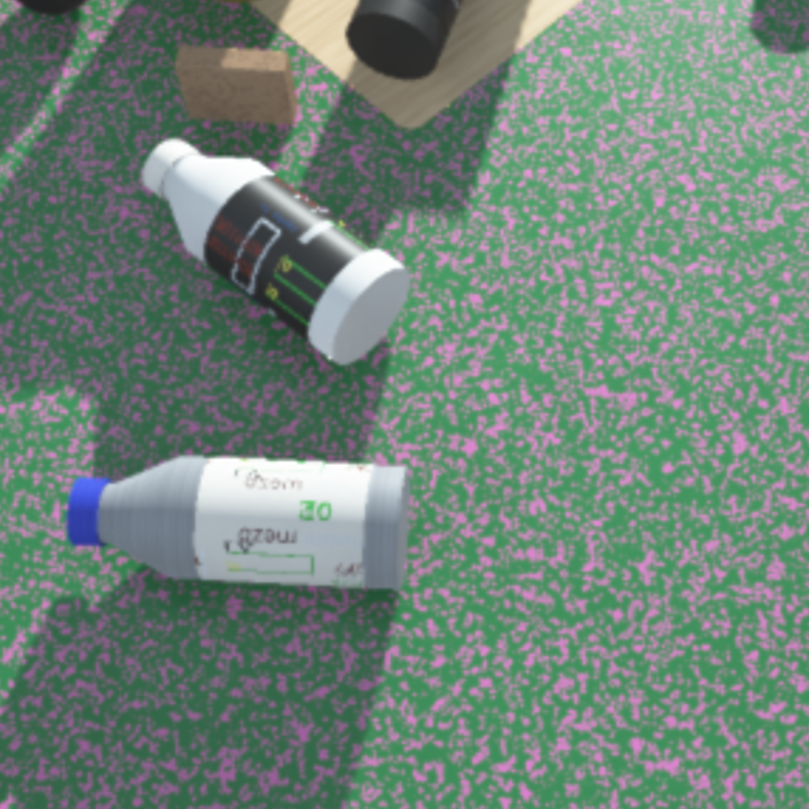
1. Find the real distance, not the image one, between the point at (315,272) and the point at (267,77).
0.14 m.
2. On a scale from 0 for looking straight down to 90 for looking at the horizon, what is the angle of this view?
26 degrees.
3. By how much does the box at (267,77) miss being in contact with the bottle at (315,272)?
0.04 m.
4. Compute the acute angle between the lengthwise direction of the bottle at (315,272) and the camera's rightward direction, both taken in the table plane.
41 degrees.
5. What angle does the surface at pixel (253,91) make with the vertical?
0 degrees.
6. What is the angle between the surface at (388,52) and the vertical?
0 degrees.
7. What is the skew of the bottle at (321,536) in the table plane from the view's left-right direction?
5 degrees.
